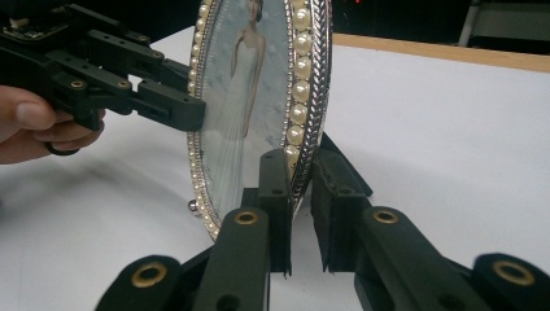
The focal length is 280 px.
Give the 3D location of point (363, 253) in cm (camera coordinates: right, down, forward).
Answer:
(2.2, 2.5, 7.1)

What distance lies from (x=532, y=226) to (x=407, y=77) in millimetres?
202

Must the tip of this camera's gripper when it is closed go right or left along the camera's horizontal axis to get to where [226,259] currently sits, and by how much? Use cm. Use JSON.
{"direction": "left", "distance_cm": 1.8}

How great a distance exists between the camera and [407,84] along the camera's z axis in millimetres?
315

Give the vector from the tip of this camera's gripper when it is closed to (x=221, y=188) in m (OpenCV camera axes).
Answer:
(-0.041, 0.014, 0.058)

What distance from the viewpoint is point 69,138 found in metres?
0.21

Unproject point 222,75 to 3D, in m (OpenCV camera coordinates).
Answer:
(-0.032, -0.048, 0.171)

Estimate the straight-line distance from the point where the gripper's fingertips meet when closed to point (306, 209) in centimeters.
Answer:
10.1

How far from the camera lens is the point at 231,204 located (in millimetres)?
162

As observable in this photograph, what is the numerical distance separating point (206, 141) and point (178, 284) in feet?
0.46

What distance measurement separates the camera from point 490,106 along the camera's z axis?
273 mm

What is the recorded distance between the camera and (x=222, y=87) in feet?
0.56

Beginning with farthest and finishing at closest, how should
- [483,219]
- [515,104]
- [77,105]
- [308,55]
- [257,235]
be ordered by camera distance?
1. [515,104]
2. [483,219]
3. [77,105]
4. [308,55]
5. [257,235]

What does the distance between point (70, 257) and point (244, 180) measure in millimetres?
144

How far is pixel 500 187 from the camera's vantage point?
0.667 feet

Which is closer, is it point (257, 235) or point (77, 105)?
point (257, 235)

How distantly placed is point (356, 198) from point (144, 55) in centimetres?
18.5

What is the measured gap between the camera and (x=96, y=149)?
286 mm

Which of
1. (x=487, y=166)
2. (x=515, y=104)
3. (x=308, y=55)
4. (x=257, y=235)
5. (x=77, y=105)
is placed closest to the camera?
(x=257, y=235)

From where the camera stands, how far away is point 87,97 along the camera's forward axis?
163 millimetres

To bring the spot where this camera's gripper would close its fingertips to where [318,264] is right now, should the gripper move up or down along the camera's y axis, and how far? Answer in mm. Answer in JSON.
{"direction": "down", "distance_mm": 61}

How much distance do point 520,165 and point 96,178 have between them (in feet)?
1.16

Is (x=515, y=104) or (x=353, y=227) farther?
(x=515, y=104)

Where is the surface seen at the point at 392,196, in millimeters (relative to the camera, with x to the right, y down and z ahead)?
(87, 30, 207)

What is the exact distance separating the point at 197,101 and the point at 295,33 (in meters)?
0.10

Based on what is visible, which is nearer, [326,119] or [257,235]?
[257,235]

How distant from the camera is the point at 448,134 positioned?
0.25 metres
